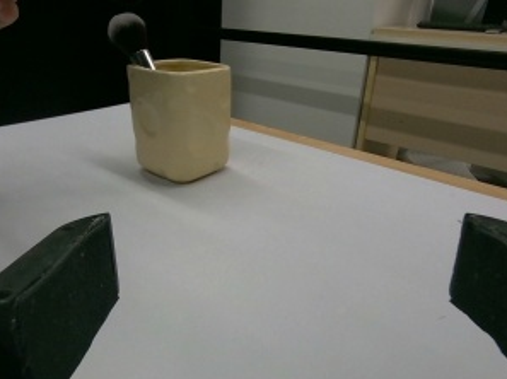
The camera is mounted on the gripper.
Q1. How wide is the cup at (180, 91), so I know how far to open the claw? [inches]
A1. 3.9 in

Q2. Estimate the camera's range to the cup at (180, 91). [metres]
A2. 0.334 m

